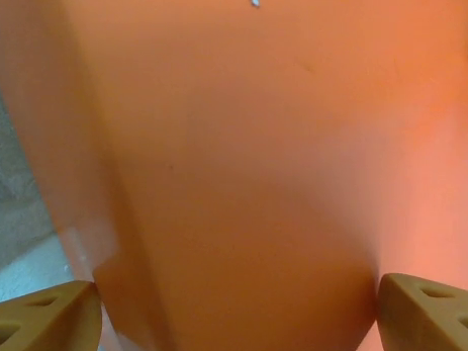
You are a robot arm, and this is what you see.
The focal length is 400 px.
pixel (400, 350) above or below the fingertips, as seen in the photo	Below.
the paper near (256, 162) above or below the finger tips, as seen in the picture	Above.
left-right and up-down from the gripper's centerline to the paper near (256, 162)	0.4 cm right / 3.7 cm up.
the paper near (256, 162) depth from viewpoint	7.4 cm.
